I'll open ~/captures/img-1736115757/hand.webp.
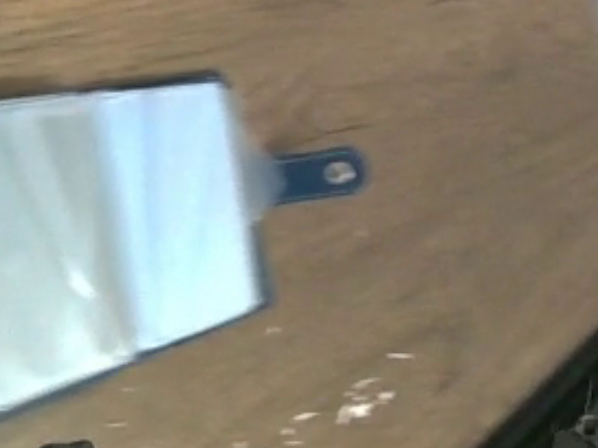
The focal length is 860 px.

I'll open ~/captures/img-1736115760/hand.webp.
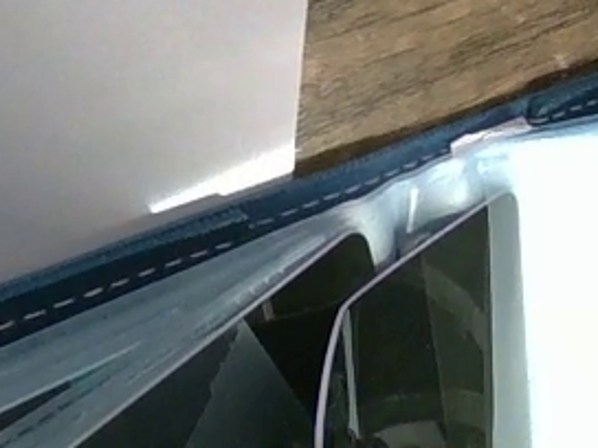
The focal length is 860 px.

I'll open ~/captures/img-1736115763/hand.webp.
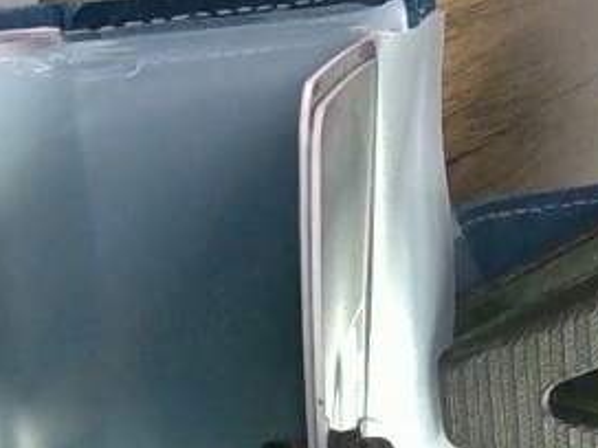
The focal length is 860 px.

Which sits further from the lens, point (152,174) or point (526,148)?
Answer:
Point (526,148).
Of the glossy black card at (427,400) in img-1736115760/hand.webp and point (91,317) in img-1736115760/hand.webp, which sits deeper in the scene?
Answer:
The glossy black card at (427,400) in img-1736115760/hand.webp.
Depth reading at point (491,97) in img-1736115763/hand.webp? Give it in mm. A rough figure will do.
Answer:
143 millimetres.
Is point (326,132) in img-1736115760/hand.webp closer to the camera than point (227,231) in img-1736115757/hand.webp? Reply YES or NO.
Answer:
YES.
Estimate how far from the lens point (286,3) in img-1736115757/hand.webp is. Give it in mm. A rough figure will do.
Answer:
407 millimetres.
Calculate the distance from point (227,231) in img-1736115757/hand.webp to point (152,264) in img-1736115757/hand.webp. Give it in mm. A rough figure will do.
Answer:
41 millimetres.
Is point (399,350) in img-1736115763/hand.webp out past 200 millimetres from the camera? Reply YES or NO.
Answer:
NO.
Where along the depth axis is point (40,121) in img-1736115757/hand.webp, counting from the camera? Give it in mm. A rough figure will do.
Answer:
290 millimetres.
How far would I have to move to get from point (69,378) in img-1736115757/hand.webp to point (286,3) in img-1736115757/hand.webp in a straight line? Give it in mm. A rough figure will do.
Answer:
207 millimetres.
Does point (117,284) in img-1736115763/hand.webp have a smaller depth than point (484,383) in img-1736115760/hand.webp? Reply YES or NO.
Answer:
YES.
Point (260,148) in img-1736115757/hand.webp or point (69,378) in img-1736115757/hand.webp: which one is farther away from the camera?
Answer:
Point (260,148) in img-1736115757/hand.webp.
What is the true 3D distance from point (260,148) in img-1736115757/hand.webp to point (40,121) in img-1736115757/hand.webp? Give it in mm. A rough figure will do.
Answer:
119 millimetres.
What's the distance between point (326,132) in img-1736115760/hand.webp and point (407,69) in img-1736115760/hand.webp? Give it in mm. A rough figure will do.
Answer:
13 millimetres.
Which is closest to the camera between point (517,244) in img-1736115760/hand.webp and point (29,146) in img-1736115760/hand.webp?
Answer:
Point (29,146) in img-1736115760/hand.webp.
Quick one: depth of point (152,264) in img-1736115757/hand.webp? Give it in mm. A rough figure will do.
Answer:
323 millimetres.
